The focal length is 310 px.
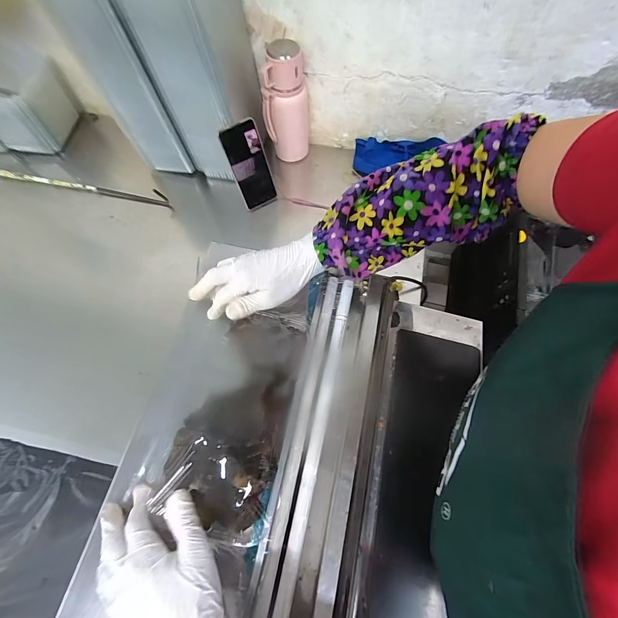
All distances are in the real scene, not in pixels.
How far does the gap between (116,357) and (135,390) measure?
8.0cm

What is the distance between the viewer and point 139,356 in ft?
1.930

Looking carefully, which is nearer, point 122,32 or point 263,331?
point 263,331

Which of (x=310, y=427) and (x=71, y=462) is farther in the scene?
(x=71, y=462)

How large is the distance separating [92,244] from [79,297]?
119 mm

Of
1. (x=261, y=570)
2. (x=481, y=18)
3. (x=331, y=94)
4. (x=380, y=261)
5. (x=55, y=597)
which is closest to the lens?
(x=261, y=570)

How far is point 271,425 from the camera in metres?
0.348

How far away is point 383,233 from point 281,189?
40.6 centimetres

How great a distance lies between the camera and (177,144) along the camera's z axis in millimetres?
659

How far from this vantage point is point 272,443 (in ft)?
1.121

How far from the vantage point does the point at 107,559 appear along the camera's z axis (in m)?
0.280

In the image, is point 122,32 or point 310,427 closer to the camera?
point 310,427

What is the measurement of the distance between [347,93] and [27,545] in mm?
934

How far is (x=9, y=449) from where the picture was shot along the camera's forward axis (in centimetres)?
51.2

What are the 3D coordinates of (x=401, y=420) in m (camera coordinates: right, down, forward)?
(0.131, 0.158, 0.443)

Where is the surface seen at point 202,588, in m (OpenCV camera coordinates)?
(-0.086, 0.225, 0.252)

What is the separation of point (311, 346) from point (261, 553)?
214 mm

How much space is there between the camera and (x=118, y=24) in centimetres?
48.1

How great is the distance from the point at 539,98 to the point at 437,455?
64.0cm

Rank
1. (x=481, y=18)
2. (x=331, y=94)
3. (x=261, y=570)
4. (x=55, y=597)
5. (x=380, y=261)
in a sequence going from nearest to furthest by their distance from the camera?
(x=261, y=570) < (x=380, y=261) < (x=55, y=597) < (x=481, y=18) < (x=331, y=94)

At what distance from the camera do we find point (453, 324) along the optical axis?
488 mm

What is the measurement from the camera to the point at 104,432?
523mm

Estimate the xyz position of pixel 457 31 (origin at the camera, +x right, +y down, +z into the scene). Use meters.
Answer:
(0.237, -0.444, 0.500)
